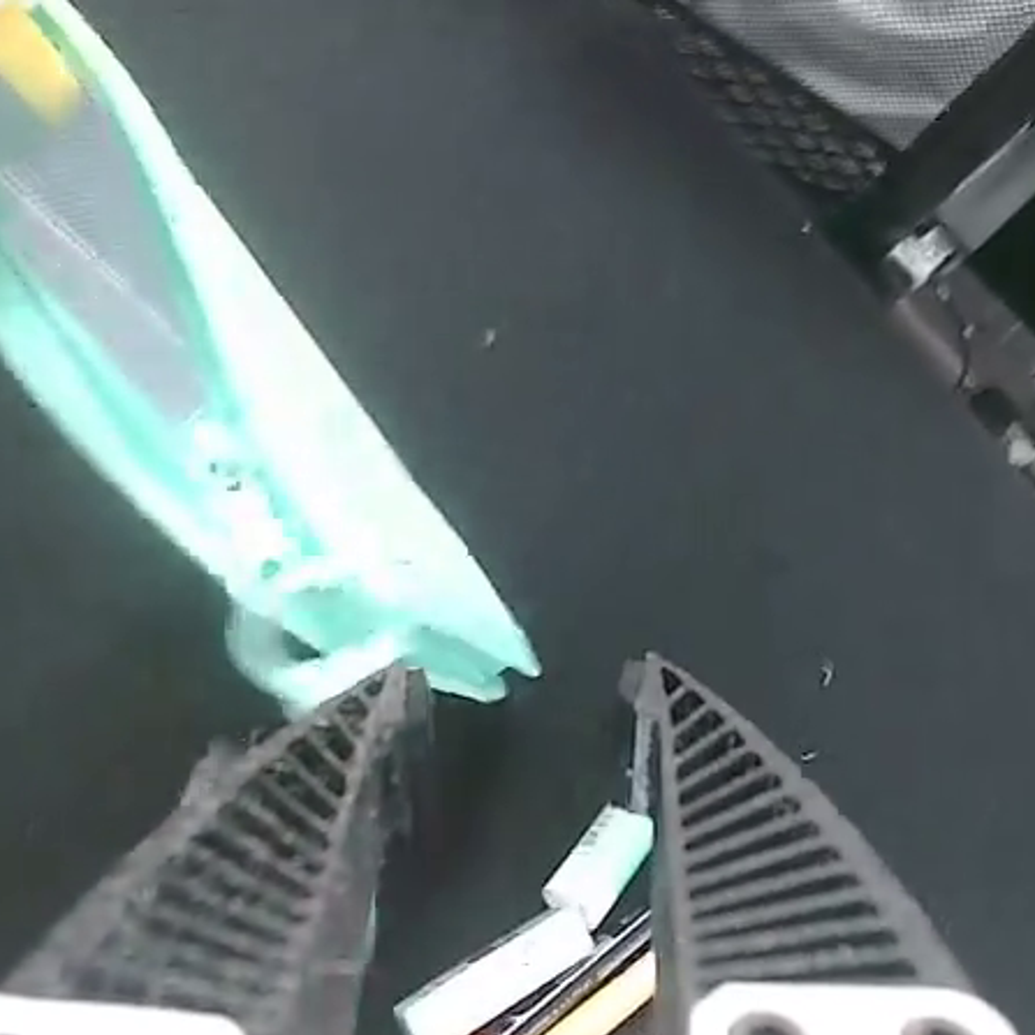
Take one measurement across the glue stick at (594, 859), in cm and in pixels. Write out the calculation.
Actual size ≈ 2.1 cm
Edge pixels: (575, 845), (628, 883)
Apparent size = √((628 - 575)² + (883 - 845)²) = 65 px
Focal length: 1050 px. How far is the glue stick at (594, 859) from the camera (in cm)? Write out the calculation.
Distance = focal length × actual size / apparent size = 1050 × 2.1 / 65 = 33.9 cm
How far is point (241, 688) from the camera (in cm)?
32.8
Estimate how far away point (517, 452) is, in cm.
39.5
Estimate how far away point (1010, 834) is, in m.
0.40
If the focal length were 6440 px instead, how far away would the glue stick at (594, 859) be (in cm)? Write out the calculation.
Distance = focal length × actual size / apparent size = 6440 × 2.1 / 65 = 208.1 cm
